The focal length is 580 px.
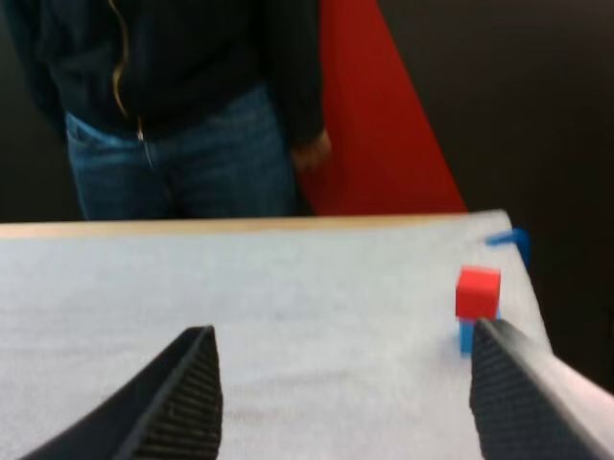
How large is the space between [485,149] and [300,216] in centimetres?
37.2

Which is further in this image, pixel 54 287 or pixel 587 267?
pixel 587 267

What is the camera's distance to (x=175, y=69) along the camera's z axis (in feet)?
2.755

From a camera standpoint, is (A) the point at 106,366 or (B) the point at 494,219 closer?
(A) the point at 106,366

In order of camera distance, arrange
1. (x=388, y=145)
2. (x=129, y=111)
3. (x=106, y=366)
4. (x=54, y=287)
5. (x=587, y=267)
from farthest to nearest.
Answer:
1. (x=587, y=267)
2. (x=388, y=145)
3. (x=129, y=111)
4. (x=54, y=287)
5. (x=106, y=366)

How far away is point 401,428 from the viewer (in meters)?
0.535

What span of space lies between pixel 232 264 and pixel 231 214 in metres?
0.210

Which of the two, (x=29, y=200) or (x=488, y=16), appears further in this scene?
(x=29, y=200)

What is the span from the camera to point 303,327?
66.6 centimetres

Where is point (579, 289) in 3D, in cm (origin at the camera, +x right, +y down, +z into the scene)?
(53.6, 10.3, 118.6)

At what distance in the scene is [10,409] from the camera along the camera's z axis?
1.955 ft

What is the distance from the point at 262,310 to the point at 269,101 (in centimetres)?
39.4

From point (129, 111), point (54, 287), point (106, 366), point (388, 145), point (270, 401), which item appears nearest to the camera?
point (270, 401)

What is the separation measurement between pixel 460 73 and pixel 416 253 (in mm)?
383

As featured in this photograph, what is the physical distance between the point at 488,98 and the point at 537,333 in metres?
0.512

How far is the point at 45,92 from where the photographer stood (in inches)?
37.90

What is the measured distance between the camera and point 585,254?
44.90 inches

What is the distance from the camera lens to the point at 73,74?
86.7 cm

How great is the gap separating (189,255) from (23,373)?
25.8 centimetres

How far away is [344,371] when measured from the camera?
601 millimetres

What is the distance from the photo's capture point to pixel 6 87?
1.095 meters

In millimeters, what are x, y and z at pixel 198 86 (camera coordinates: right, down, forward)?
(-172, -226, 869)

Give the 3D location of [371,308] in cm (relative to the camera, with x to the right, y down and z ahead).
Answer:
(6.8, 8.1, 68.3)
